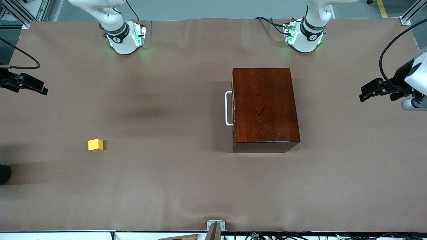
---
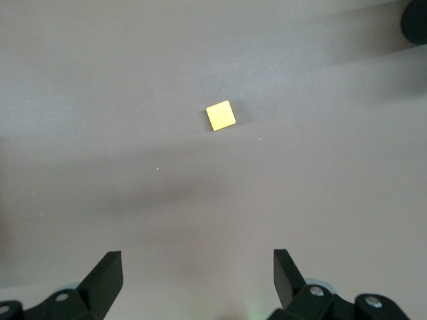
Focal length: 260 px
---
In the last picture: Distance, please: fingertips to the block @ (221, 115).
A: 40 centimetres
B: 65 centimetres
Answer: A: 40 centimetres
